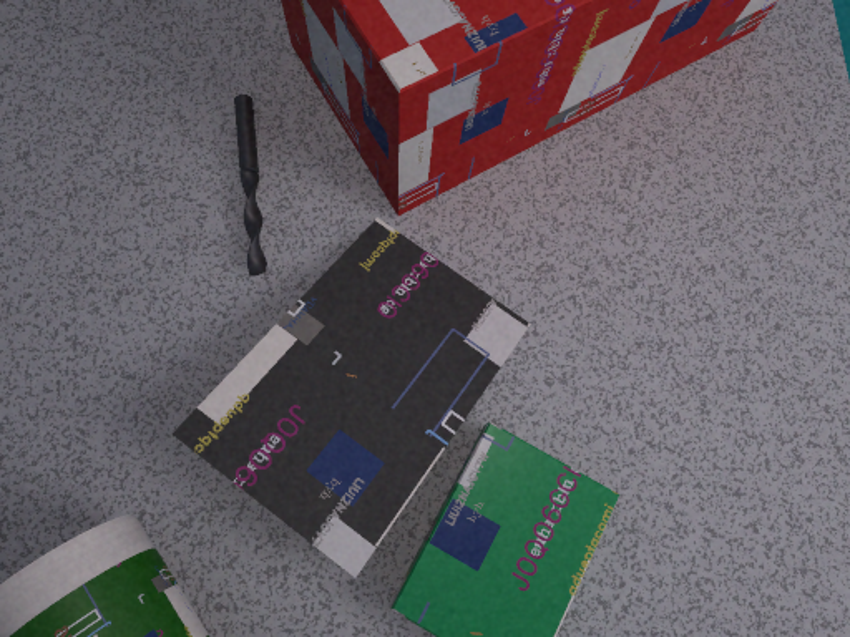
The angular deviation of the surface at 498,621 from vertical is 90 deg.
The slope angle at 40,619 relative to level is 1 deg.
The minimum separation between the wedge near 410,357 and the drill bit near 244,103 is 2.3cm.
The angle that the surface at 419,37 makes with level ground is 0 deg.
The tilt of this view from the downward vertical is 15 deg.
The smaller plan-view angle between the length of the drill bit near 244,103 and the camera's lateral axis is 82 deg.
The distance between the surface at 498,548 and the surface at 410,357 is 8.5cm.
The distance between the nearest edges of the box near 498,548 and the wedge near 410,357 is 0.9cm.
